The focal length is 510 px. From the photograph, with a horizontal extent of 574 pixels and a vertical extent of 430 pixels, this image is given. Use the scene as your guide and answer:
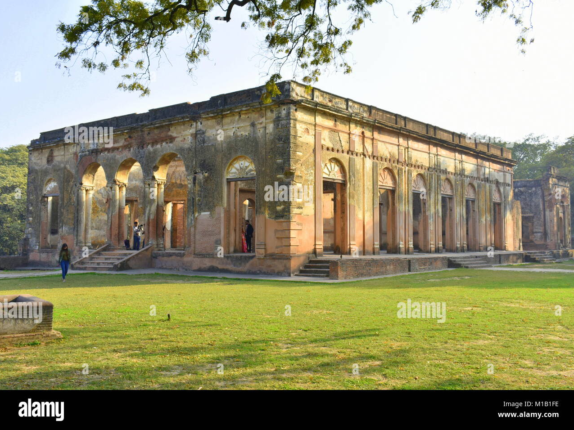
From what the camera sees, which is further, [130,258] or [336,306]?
[130,258]

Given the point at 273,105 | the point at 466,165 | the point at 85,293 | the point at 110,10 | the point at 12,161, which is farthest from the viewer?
the point at 12,161

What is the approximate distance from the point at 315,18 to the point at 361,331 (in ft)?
17.9

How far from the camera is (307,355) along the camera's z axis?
5367mm

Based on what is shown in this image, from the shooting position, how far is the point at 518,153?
178 ft

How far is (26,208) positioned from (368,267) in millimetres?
18494

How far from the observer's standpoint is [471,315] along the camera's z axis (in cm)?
796

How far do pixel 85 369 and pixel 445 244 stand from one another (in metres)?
24.0

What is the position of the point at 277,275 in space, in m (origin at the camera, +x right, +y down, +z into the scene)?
(-0.30, 1.93, 16.55)

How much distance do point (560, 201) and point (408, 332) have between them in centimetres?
3770

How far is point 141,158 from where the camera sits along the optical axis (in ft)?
70.1

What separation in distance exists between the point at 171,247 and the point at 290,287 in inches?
582

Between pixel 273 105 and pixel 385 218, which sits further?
pixel 385 218

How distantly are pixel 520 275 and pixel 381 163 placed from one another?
22.9ft

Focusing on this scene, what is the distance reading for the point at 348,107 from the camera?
1920 cm

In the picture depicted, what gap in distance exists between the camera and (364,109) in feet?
66.5

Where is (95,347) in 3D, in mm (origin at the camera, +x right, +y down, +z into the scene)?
(-2148, 1485, 5772)

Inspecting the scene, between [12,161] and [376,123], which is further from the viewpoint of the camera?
[12,161]

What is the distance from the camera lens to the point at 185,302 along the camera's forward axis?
9.97 metres

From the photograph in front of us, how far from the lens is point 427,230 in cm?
2403

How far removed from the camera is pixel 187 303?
9834 mm

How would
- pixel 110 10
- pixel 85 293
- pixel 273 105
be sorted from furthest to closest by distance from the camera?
pixel 273 105, pixel 85 293, pixel 110 10

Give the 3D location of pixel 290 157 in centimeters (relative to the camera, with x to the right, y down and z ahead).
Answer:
(12, -187, 1667)
